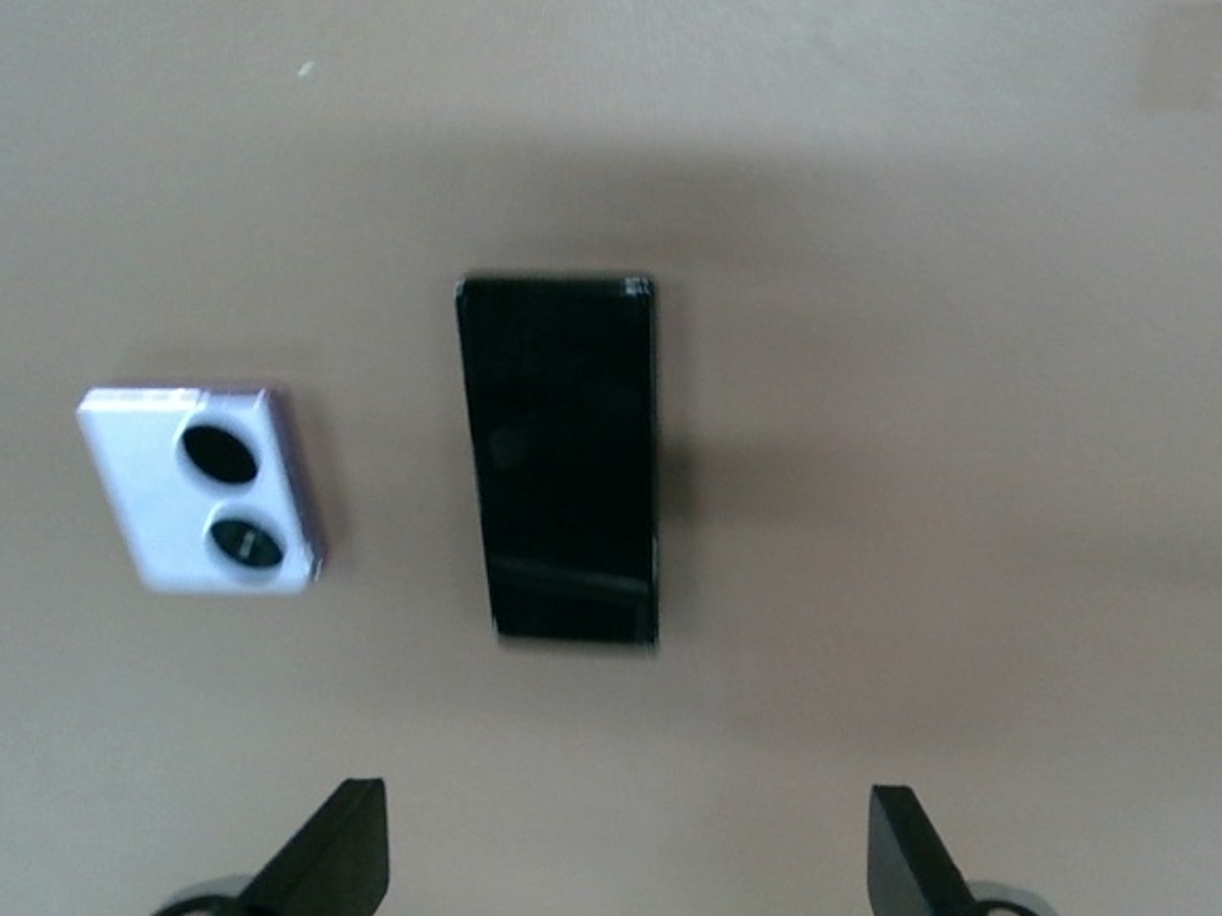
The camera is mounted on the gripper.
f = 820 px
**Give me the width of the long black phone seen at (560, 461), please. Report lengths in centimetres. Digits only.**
7.1

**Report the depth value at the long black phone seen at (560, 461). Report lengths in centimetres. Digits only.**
31.7

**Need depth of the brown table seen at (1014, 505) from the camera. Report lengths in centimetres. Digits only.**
32.3

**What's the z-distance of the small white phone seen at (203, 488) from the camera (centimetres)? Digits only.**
32.7

